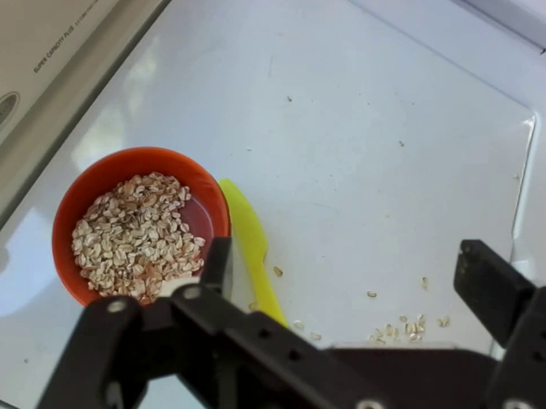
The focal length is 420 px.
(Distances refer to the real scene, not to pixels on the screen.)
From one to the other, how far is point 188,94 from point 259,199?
12.4 cm

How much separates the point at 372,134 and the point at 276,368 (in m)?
0.392

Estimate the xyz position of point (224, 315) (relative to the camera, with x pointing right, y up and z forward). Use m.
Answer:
(-0.012, -0.027, 0.101)

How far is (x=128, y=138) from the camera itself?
0.377m

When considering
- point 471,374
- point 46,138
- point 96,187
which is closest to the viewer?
point 471,374

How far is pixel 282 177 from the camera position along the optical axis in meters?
0.401

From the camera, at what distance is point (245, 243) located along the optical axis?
372 mm

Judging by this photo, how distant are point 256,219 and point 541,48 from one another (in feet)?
1.678

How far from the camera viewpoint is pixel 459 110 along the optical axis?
48.7 centimetres

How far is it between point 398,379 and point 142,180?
27.3 centimetres

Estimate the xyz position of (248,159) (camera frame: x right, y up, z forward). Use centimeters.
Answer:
(-2.4, 4.3, 39.7)

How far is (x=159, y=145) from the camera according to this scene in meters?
0.381

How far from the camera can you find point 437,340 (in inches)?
15.72

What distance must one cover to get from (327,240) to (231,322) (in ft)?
1.012

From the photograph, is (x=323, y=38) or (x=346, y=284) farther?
(x=323, y=38)

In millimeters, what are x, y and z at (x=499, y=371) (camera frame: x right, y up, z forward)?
(42, -31, 78)

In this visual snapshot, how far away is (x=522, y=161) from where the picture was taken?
0.490 meters

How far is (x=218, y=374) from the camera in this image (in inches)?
3.85

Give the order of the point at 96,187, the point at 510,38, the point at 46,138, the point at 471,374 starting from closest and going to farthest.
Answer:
the point at 471,374 → the point at 96,187 → the point at 46,138 → the point at 510,38

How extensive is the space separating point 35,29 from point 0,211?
147 mm

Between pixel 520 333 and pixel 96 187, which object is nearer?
pixel 520 333

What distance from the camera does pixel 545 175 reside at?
1.617 feet

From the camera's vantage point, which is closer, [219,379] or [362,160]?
[219,379]
